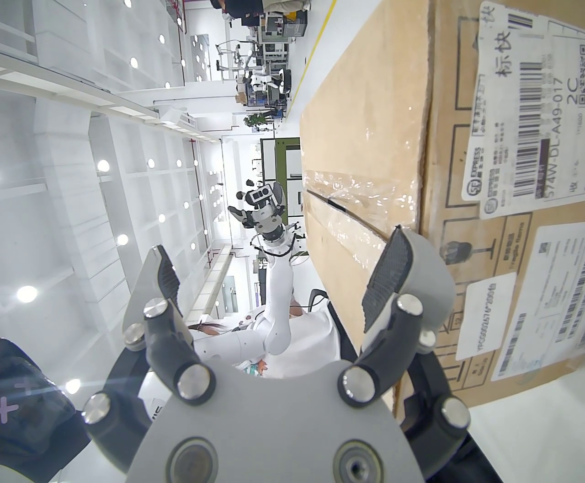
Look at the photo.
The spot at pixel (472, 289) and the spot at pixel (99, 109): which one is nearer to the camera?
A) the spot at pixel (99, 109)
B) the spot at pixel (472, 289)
B)

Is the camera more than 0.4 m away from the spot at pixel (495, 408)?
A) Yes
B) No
B)

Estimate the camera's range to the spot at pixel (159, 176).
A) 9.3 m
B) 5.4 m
B)

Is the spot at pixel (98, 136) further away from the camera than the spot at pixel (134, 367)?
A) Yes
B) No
A)

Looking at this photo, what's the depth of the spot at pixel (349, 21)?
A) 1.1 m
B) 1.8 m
B)

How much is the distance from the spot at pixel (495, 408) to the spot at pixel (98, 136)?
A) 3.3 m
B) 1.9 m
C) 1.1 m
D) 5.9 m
D)

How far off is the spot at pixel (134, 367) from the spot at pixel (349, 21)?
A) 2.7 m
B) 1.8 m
A)

